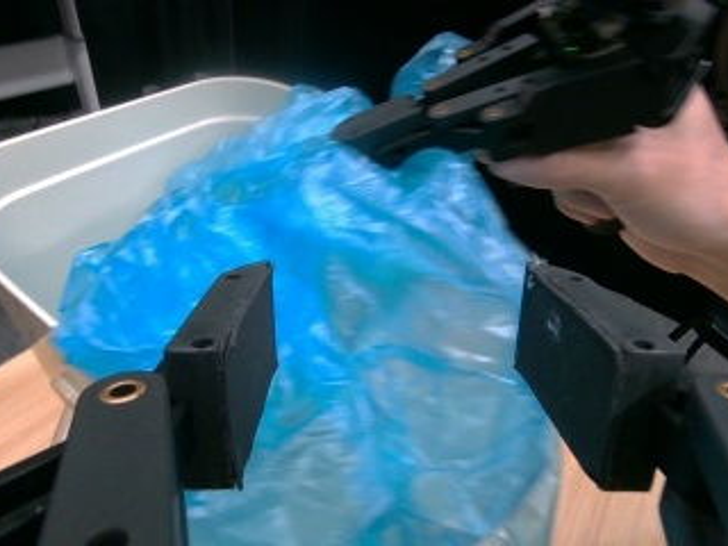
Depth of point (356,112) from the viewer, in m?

0.236 m.

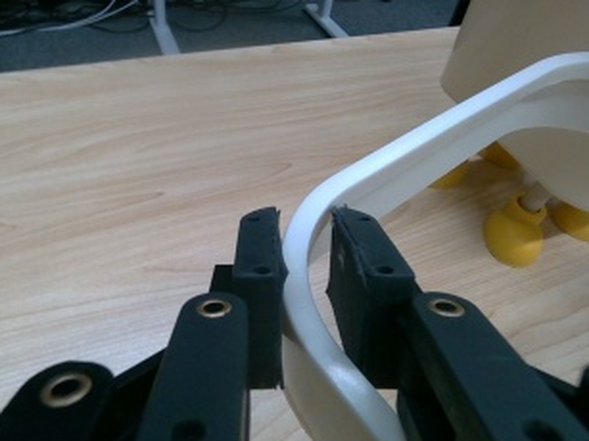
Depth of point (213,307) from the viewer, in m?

0.072 m.

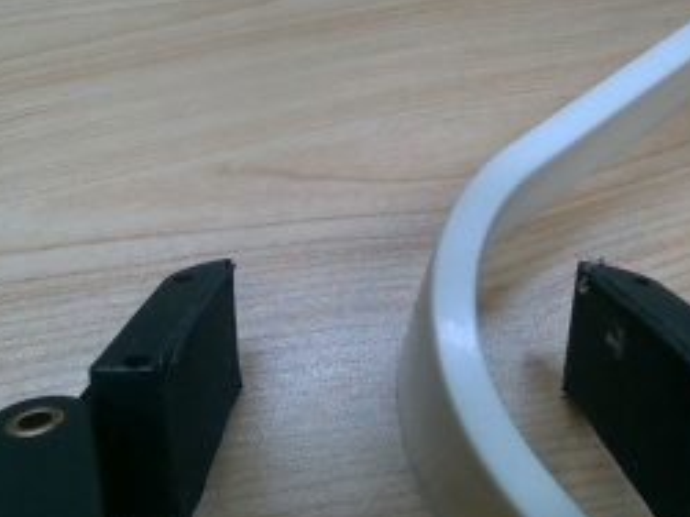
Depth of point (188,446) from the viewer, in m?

0.071 m.

